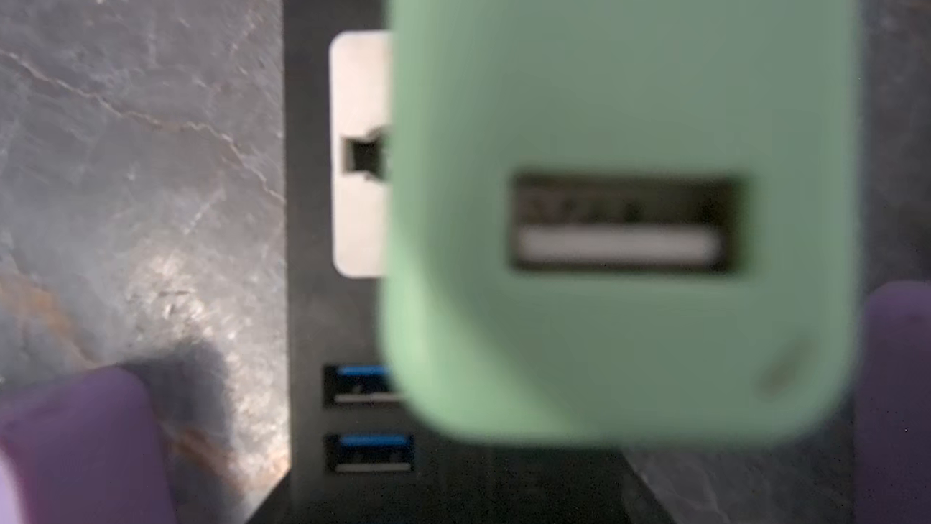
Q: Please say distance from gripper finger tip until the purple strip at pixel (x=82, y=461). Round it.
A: 7 centimetres
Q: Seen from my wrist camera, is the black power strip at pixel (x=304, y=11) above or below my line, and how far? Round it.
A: 8 centimetres up
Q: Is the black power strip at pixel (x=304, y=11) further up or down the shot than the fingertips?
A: up
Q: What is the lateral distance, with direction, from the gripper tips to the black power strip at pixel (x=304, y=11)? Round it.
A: 2 centimetres to the left
